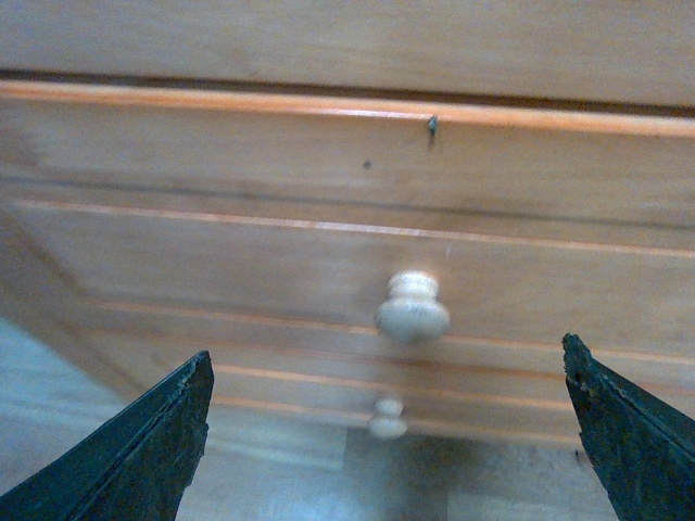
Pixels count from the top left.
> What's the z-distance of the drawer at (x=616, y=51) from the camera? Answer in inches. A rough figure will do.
3 in
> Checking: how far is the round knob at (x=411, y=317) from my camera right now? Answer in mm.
144 mm
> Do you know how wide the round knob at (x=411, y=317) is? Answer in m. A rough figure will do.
0.02 m
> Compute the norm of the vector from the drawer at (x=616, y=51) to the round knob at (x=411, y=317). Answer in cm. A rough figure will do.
9 cm
